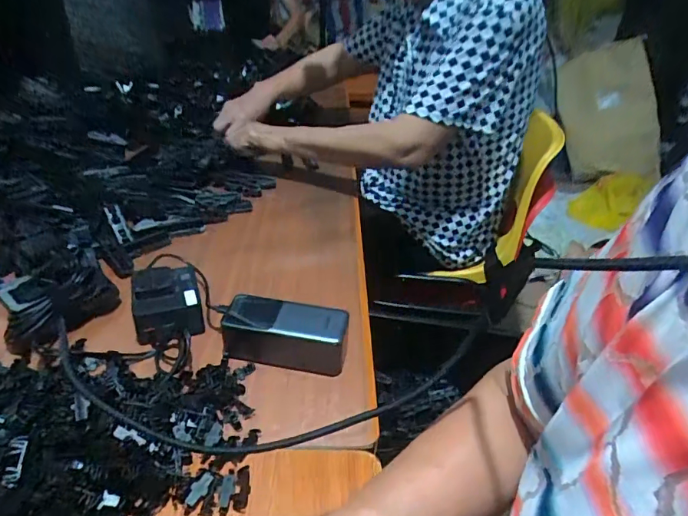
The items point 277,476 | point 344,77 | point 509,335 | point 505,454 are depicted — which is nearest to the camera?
point 505,454

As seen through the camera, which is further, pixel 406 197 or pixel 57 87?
pixel 57 87

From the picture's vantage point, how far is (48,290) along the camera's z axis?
0.500 metres

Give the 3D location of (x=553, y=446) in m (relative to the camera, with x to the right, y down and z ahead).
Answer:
(0.117, 0.105, 0.257)

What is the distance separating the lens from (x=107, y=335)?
0.514 metres

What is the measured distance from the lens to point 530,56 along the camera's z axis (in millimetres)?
799

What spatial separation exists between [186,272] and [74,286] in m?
0.120

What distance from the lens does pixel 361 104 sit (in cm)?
161.0

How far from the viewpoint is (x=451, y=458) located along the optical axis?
0.318 meters

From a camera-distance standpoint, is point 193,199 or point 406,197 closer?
point 193,199

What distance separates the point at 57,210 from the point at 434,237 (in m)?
0.659

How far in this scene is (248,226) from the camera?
2.405 feet

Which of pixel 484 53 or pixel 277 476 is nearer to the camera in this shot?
pixel 277 476

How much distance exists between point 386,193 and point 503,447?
696 millimetres

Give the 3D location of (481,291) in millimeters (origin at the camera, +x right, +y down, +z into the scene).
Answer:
(302, 73, 1010)

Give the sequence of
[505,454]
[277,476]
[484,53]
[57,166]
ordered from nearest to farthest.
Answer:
[505,454] < [277,476] < [484,53] < [57,166]

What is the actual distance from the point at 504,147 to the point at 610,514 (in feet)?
2.546

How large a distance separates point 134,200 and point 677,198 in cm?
69.6

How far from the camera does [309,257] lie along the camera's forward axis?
0.682 metres

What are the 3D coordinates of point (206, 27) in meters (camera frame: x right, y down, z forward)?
(-0.407, -0.681, 1.361)

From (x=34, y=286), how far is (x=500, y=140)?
30.44 inches

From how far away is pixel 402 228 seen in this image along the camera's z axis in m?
0.938

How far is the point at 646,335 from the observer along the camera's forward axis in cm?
21.8
